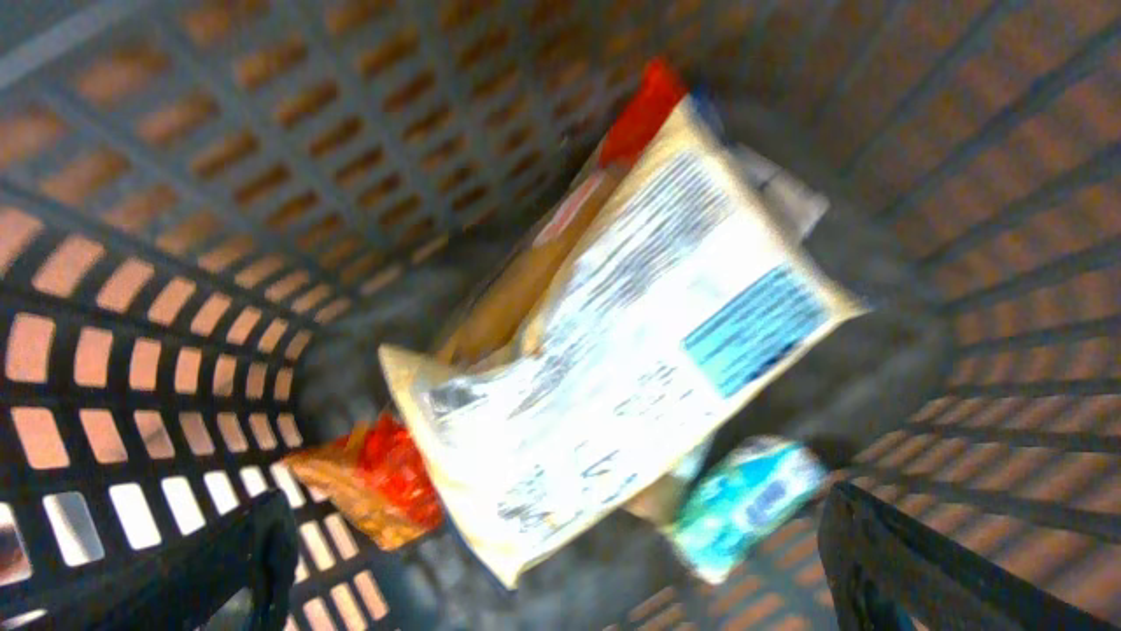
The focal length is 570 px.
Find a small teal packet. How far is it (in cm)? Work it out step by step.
Location: (745, 500)
Opposite edges: (682, 557), (804, 447)
Size in pixels = √((804 - 682)² + (557 - 447)²) = 164 px
Actual size ≈ 8.0 cm
Distance = focal length × actual size / size in pixels = 570 × 8.0 / 164 = 27.8 cm
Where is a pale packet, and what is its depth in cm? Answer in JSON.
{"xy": [613, 353], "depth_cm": 24.9}
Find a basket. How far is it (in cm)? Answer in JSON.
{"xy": [160, 263], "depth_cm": 23.5}
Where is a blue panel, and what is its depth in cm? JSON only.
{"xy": [754, 333], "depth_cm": 24.2}
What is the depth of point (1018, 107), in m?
0.23
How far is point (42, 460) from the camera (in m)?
0.19
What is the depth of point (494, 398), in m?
0.25
